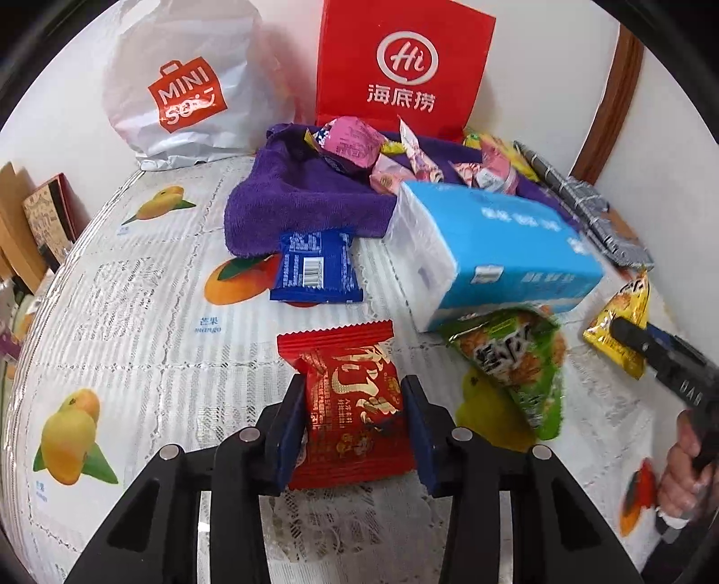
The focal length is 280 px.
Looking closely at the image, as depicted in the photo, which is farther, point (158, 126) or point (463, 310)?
point (158, 126)

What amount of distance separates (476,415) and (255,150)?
37.8 centimetres

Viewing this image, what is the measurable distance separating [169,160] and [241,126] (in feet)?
0.368

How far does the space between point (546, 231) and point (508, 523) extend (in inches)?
7.00

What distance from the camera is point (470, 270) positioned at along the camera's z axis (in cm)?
11.8

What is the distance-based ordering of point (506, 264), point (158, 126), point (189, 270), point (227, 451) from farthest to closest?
point (158, 126) → point (189, 270) → point (506, 264) → point (227, 451)

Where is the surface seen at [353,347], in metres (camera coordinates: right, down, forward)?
(0.000, 0.015, 0.118)

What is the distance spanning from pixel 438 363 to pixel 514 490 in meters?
0.091

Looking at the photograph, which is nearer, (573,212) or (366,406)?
(366,406)

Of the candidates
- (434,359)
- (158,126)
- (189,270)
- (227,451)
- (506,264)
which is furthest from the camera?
(158,126)

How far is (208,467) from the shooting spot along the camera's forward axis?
66 mm

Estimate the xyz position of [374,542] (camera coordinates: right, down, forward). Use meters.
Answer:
(0.008, 0.093, 0.083)

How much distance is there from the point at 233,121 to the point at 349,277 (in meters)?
0.273

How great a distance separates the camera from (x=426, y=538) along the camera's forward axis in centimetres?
8.5

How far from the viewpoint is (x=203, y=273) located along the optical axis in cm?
16.9

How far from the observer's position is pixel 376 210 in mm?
186

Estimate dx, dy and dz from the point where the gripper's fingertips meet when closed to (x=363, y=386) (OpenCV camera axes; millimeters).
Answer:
(4, -6, -27)

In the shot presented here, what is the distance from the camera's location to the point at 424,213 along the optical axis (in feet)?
0.463

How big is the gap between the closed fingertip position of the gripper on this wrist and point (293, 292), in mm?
62

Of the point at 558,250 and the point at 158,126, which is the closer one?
the point at 558,250

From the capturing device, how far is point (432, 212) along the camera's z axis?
13.8 centimetres

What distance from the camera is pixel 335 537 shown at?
3.27 inches

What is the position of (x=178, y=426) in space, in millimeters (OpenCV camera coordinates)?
(-85, 56, 106)

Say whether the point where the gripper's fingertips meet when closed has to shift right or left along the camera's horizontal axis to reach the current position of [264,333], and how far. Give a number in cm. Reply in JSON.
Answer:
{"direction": "left", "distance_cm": 4.9}

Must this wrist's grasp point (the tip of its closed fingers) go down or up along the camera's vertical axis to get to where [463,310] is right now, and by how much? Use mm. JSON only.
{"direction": "up", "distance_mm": 36}

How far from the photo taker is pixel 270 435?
7.7 centimetres
